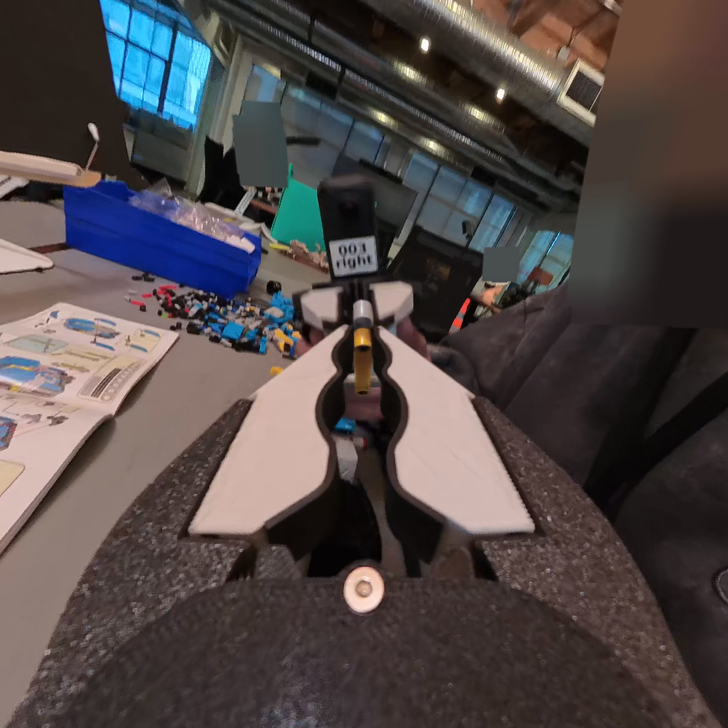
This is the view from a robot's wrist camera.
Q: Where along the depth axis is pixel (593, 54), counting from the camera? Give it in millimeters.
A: about 3616 mm
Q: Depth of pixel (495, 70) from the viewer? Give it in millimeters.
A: about 3249 mm
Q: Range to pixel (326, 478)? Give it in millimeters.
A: about 73 mm
